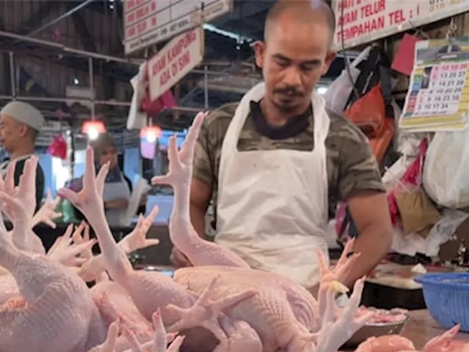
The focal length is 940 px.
the white apron located at (x=275, y=199) camera range: 225 cm
the camouflage patterned shirt distance to camera: 226 cm
